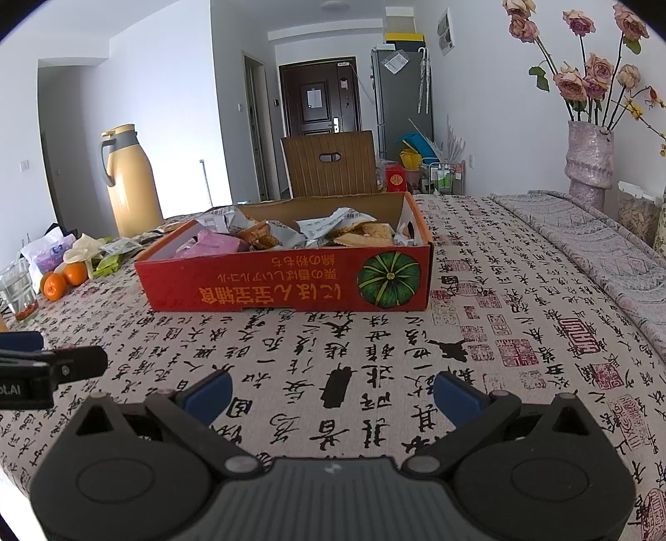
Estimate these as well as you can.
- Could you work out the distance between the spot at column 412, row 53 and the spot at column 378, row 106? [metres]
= 0.693
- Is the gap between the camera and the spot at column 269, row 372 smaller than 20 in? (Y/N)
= Y
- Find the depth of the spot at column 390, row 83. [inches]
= 95.9
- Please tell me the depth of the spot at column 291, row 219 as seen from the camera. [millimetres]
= 490
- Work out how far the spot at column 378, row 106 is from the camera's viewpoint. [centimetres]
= 260.5
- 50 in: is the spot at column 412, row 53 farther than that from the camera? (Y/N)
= Y
